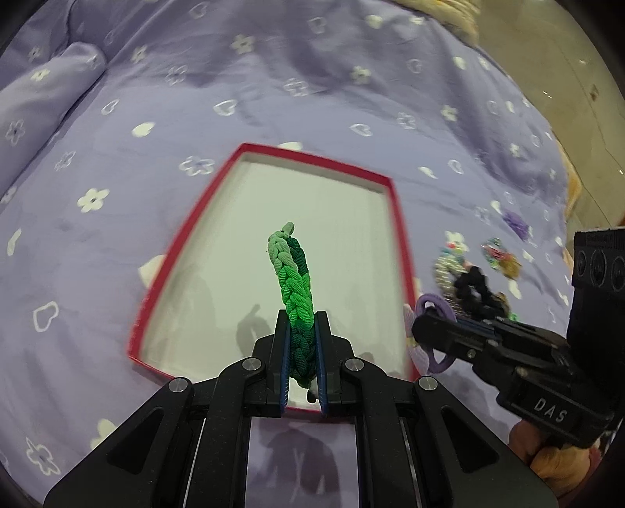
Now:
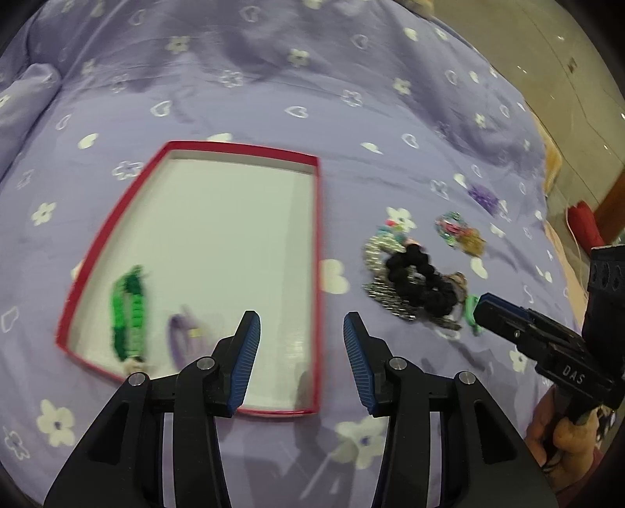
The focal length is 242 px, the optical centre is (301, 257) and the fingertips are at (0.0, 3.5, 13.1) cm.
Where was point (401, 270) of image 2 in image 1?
[466, 289]
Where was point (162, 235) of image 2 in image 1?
[246, 239]
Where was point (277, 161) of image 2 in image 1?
[350, 177]
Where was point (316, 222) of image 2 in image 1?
[399, 241]
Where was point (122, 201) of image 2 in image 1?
[201, 199]
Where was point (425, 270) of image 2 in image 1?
[482, 289]
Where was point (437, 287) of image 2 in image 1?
[488, 305]
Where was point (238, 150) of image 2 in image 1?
[313, 161]
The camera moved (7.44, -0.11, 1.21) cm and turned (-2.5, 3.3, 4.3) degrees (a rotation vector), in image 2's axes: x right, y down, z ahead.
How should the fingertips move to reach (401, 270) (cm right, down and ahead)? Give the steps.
In image 1: (466, 289)
Lens distortion: too large to triangulate
Depth by eye ≈ 21.6 cm
Right of the camera ≈ 9.6 cm
Down from the camera ≈ 1.3 cm
From the fingertips = (right, down, depth) − fingertips = (9.6, 1.3, 21.6) − (0.0, 3.5, 13.1) = (9.6, -2.2, 8.5) cm
Would closing now pinch that exact spot? no
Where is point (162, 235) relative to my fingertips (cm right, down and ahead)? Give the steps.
In image 1: (246, 239)
Lens distortion: too large to triangulate
Depth by eye ≈ 21.6 cm
Right of the camera ≈ -14.2 cm
Down from the camera ≈ -2.2 cm
From the fingertips = (right, down, depth) − fingertips = (-14.2, -2.2, 21.6) − (0.0, 3.5, 13.1) = (-14.2, -5.7, 8.5) cm
Would closing now pinch that exact spot? no
